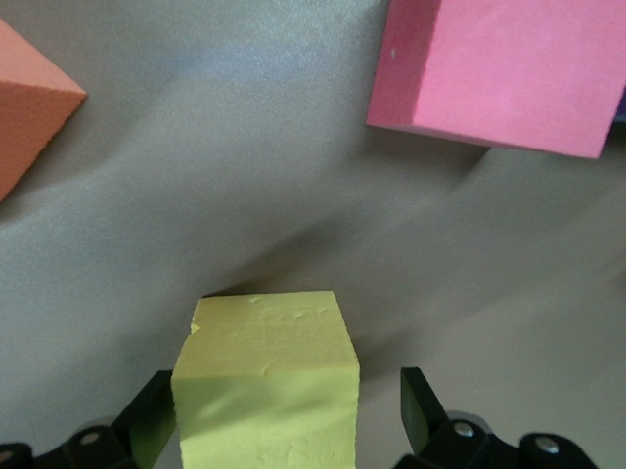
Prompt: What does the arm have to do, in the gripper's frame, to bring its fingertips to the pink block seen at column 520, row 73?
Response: Approximately 0.064 m to the right, 0.109 m up and 0.054 m back.

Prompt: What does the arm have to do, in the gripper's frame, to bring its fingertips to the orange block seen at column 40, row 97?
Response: Approximately 0.079 m to the left, 0.109 m up and 0.028 m back.

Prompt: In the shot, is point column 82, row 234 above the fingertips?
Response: Yes.

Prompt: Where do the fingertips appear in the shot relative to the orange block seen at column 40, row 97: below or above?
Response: In the shot, the fingertips are below the orange block seen at column 40, row 97.

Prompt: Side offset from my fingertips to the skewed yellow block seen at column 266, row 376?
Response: It's 0.005 m to the left.

